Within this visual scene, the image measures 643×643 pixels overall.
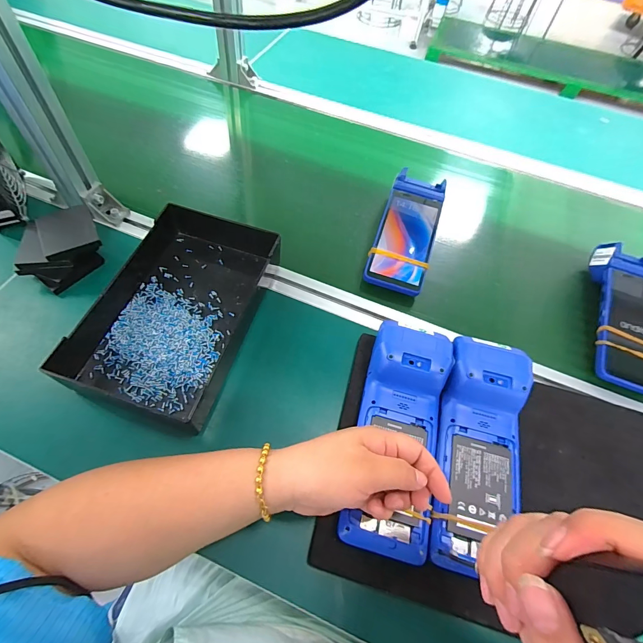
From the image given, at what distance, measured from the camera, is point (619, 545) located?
5.69 inches

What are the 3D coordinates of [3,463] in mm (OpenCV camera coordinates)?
(-969, 434, 997)

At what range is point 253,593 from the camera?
0.366m

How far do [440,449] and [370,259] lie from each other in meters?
0.260

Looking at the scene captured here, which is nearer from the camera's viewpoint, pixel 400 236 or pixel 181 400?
pixel 181 400

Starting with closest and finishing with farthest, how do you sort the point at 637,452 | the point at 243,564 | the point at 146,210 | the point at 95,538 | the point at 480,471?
the point at 95,538
the point at 243,564
the point at 480,471
the point at 637,452
the point at 146,210

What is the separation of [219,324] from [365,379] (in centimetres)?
19.0

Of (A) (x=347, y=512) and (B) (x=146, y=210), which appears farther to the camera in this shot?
(B) (x=146, y=210)

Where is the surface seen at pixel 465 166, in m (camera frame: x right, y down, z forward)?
(0.262, -0.284, 0.663)

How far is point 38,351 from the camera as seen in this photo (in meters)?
0.392

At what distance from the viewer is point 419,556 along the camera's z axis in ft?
1.003

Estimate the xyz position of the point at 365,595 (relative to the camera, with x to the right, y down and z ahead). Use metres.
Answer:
(0.038, 0.241, 0.304)

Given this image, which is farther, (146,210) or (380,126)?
(380,126)

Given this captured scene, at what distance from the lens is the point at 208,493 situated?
0.260 metres

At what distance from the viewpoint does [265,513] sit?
0.871 feet

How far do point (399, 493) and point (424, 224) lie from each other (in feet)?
1.221

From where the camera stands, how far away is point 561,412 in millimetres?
406

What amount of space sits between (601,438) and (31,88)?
733 mm

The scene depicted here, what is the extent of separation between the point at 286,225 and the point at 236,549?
0.416 meters

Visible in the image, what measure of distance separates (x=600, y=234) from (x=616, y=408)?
0.326 metres

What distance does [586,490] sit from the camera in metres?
0.370

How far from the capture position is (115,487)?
261 mm

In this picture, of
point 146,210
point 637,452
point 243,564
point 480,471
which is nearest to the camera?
point 243,564
